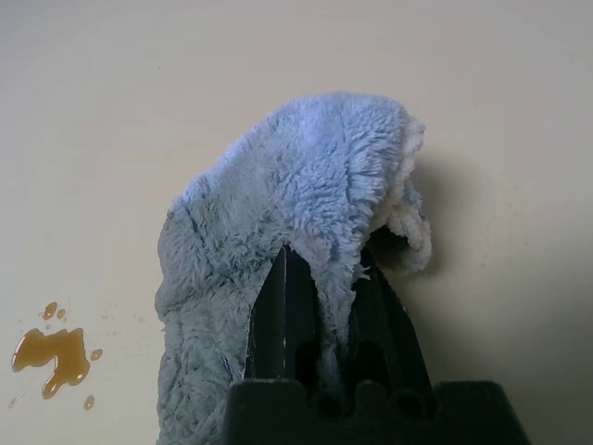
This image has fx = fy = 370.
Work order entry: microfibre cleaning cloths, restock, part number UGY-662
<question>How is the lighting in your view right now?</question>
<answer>The lighting is fairly dim, with the lower part of the view darker than the top.</answer>
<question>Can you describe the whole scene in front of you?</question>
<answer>My dark gripper fingers are at a fluffy blue-grey cloth with some cream-coloured material showing on its right side. Below is a plain, pale surface, and a small puddle of amber-brown liquid with several droplets around it lies to the left.</answer>
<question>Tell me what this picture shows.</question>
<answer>A fluffy blue-grey cloth is at the dark gripper fingers above a pale surface with a small amber-brown spill on it.</answer>
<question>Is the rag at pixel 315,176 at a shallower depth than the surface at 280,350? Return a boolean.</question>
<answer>False</answer>
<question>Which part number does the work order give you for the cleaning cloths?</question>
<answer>UGY-662</answer>
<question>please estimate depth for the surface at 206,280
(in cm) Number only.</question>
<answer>11.8</answer>
